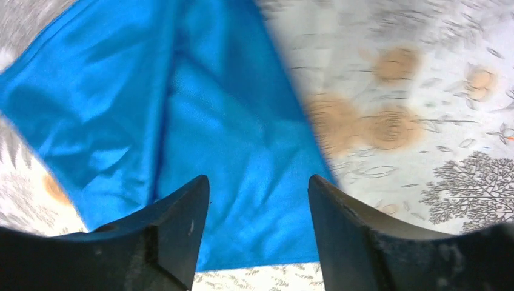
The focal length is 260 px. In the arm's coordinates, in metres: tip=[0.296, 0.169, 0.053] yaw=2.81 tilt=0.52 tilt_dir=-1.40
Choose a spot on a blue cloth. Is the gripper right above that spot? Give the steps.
Blue cloth: pixel (148, 102)
Going straight down, the gripper lands at: (276, 148)
Error right in the image ≈ -0.098 m
Error up in the image ≈ 0.030 m
Image right, in the arm's axes = (cos(yaw), sin(yaw)) = (cos(2.81), sin(2.81)) = (-0.946, 0.326)
Image up, in the arm's axes = (-sin(yaw), cos(yaw)) = (-0.326, -0.946)
Move = error right · image right + error up · image up = -0.098 · (-0.946, 0.326) + 0.030 · (-0.326, -0.946) = (0.083, -0.060) m
Goal = tip + move = (0.296, 0.169) + (0.083, -0.060) = (0.379, 0.109) m
Length of the move = √(0.083² + (-0.060)²) = 0.102 m
Lined up (within 0.02 m)? 0.102 ≥ 0.02, so no
